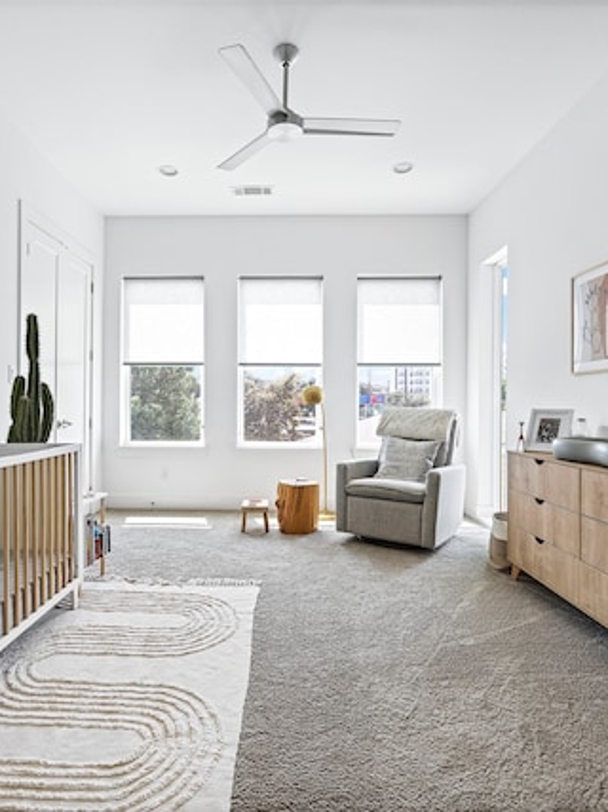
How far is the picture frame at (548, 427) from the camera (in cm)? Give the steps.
Edges: (525, 430), (572, 430)
Real size ≈ 27.1 cm
Size in pixels = 572 − 525 = 47 px
Focal length ≈ 590 px
Distance = focal length × real size / size in pixels = 590 × 27.1 / 47 = 340.2 cm
